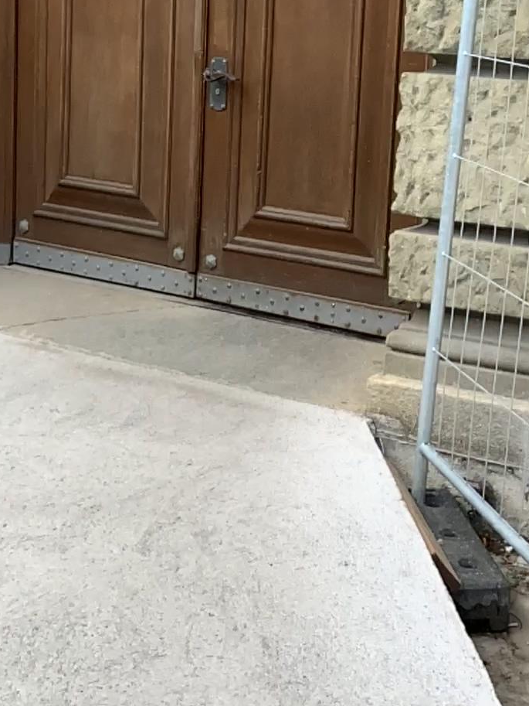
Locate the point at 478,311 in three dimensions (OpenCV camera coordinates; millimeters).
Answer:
(658, -126, 3777)

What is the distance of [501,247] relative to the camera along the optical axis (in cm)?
369

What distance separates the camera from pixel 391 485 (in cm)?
354

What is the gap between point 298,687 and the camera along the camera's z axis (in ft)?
8.42

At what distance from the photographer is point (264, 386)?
167 inches

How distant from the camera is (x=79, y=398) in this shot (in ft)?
13.6

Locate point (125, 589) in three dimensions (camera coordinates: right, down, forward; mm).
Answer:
(-314, 536, 2947)

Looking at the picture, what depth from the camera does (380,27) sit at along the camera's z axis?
463cm

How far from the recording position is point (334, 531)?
3.24 metres

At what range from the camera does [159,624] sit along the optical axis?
280 centimetres

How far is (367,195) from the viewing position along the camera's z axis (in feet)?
15.6
